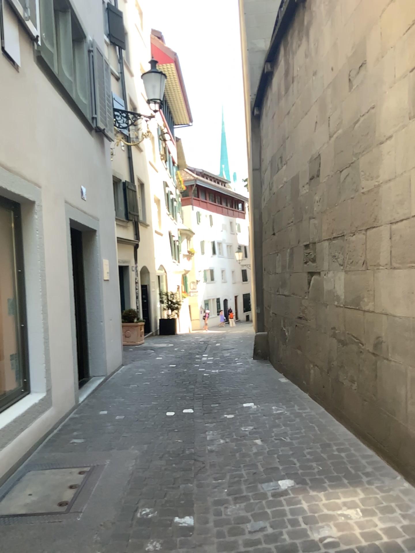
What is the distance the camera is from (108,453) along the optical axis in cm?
355

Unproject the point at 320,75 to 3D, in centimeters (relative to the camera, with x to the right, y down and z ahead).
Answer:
(108, -193, 445)

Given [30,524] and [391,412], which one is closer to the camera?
[30,524]

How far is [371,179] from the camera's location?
320cm

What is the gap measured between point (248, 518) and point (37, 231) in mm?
2912

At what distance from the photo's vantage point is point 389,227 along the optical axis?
2939 millimetres

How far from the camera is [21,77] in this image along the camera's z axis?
3879 millimetres

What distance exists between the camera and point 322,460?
126 inches

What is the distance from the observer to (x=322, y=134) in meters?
4.37

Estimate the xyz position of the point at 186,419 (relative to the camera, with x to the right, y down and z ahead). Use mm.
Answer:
(-216, 1390, 4434)

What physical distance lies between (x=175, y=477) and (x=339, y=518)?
3.78 ft

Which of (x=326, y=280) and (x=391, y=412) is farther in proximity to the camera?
(x=326, y=280)

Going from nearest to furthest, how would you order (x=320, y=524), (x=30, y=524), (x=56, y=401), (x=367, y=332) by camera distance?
(x=320, y=524) < (x=30, y=524) < (x=367, y=332) < (x=56, y=401)

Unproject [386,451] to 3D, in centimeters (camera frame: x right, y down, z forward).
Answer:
(118, 117, 304)

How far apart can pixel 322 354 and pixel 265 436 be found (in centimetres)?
106

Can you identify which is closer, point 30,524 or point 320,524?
point 320,524

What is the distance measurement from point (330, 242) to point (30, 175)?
105 inches

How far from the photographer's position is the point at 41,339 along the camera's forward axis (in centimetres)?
407

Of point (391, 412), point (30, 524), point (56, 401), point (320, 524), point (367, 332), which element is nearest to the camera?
point (320, 524)

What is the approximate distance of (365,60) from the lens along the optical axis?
3.32 metres

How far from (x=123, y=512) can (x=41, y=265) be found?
2287 mm

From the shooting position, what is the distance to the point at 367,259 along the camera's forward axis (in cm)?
331

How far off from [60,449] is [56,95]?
359 cm
